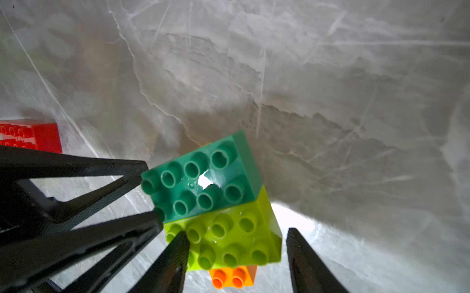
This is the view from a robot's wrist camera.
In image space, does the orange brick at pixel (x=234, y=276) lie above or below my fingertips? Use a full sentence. The orange brick at pixel (x=234, y=276) appears below the fingertips in the shot.
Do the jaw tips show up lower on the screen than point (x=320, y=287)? No.
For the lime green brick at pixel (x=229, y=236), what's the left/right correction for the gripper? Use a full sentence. The lateral shift required before the jaws line up with the lime green brick at pixel (x=229, y=236) is 0.3 centimeters left.
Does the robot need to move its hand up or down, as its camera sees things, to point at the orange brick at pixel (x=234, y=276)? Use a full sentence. In the camera picture, the vertical way to aim at the orange brick at pixel (x=234, y=276) is down.
